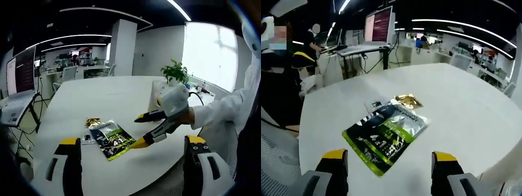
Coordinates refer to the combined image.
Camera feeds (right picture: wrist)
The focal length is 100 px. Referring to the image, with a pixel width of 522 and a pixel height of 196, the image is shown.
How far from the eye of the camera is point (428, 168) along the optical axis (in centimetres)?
12.2

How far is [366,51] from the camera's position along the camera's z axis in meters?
0.45

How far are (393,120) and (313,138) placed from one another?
0.19 metres

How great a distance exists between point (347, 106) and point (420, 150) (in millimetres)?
212

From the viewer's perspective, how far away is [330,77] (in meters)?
1.45

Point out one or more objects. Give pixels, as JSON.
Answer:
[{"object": "mesh chair", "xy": [265, 148]}, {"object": "seated person", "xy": [272, 82]}]

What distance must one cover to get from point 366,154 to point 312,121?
0.586 feet

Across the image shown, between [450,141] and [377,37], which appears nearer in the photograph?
[450,141]

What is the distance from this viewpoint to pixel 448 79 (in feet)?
1.56

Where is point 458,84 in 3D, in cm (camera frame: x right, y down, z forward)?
(34.6, -7.6, 43.4)

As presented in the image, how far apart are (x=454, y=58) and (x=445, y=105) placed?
5.005 ft

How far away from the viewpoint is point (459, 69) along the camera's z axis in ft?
2.52

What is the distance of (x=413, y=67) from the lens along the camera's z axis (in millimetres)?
625

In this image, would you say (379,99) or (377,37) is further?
(377,37)

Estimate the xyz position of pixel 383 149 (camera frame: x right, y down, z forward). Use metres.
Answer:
(-0.013, 0.088, 0.155)

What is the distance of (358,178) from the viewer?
10.6cm

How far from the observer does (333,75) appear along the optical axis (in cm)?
145.5

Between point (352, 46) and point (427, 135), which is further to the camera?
point (352, 46)
